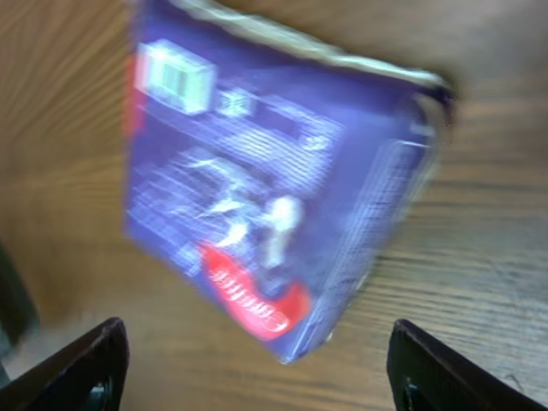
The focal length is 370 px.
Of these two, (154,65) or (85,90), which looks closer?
(154,65)

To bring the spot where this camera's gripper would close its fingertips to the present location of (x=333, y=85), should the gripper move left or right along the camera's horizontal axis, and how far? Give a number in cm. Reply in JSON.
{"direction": "right", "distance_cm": 2.3}

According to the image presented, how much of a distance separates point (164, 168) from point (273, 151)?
0.191 feet

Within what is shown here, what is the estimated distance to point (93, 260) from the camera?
0.35 m

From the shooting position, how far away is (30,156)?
353 mm

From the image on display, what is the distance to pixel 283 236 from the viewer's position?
13.7 centimetres

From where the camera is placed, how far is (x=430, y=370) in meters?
0.07

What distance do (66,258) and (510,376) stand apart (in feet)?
1.29

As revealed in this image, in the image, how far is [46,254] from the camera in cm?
41.5

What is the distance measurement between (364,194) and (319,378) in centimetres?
16.5

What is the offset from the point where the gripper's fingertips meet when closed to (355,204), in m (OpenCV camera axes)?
(0.031, -0.035, 0.024)

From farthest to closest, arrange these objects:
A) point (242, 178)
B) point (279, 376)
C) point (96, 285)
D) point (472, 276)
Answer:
point (96, 285) > point (279, 376) > point (472, 276) > point (242, 178)

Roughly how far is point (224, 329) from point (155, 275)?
0.243 ft

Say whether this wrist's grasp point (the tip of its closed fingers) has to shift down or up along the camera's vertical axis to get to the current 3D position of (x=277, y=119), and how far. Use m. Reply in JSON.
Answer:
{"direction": "up", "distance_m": 0.063}

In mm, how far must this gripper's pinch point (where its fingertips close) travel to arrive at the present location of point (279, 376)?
184

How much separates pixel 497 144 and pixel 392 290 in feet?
0.27

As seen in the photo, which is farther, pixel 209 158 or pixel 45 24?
pixel 45 24

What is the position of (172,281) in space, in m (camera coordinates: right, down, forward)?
(-0.080, 0.060, 0.289)

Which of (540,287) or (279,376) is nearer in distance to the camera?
(540,287)

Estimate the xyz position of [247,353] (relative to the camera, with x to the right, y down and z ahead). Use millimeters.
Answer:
(-20, 108, 269)

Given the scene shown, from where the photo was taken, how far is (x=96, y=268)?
0.35 metres

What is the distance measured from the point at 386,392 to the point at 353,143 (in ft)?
0.53

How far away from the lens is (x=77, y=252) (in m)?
0.37

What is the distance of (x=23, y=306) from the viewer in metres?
0.50

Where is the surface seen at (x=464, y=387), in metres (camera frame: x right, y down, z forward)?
(0.032, 0.030, 0.063)

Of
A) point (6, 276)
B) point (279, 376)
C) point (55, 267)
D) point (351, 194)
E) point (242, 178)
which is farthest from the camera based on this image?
point (6, 276)

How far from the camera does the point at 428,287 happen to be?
0.17 m
